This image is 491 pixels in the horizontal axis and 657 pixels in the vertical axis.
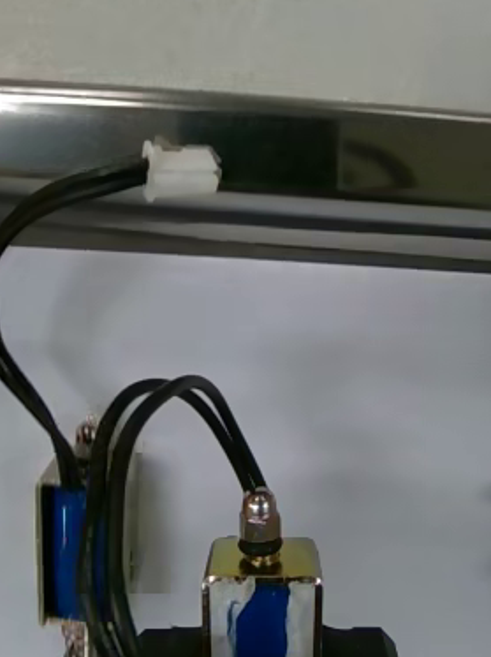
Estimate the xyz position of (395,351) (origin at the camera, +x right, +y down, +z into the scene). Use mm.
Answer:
(27, 4, 124)

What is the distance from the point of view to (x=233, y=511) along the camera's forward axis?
0.132 metres

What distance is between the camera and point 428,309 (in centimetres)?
12.2

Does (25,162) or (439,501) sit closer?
(25,162)

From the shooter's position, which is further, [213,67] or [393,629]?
[393,629]

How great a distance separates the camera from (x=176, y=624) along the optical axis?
140 millimetres

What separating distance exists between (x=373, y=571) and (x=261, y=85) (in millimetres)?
94

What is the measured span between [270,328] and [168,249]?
0.074ft

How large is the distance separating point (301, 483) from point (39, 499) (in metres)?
0.047

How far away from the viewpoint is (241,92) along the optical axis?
0.113 m

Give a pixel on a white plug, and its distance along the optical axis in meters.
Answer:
(182, 168), 0.081 meters

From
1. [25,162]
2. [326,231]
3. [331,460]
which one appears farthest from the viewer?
[331,460]

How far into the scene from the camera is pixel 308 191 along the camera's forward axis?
8.5cm

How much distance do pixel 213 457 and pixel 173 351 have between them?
0.071 feet

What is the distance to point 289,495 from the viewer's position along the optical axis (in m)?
0.132

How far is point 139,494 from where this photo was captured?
0.132 m

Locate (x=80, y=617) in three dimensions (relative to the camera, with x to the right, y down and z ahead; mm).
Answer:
(-30, 52, 125)

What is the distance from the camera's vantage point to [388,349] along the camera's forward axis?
4.86 inches
